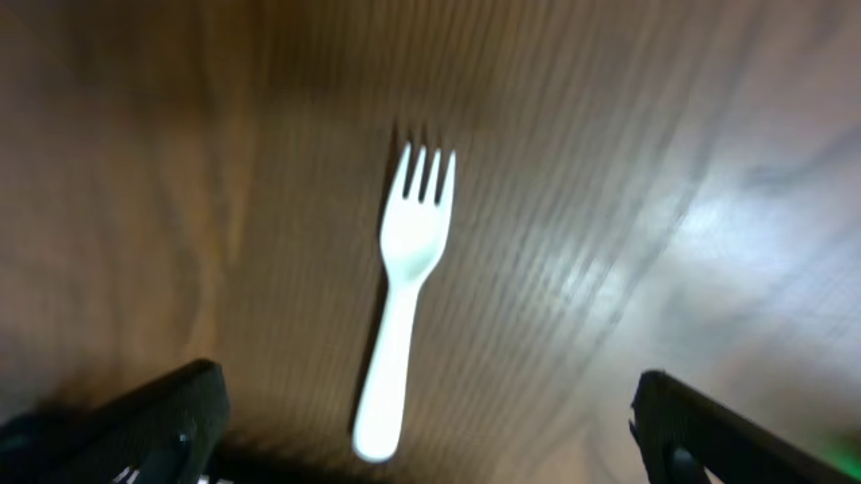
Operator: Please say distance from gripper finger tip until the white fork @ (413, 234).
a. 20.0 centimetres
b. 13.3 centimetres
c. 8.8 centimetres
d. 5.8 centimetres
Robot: c
